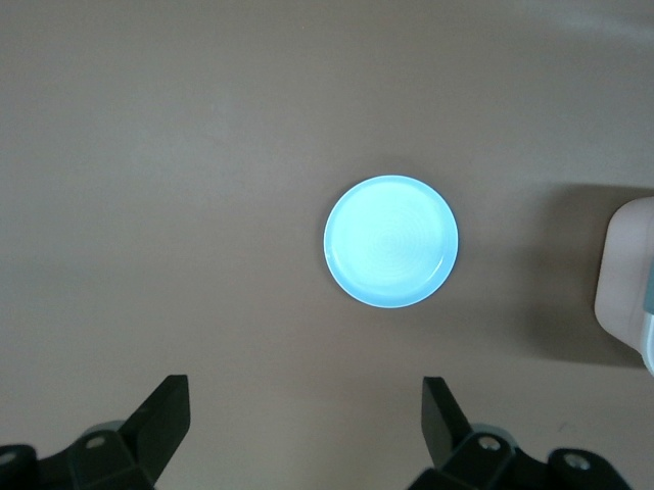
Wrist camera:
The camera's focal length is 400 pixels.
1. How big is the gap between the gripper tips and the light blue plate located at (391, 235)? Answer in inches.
16.5 inches away.
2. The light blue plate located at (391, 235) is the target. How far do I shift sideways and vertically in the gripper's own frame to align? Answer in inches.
Move 3.8 inches right and 1.9 inches up.
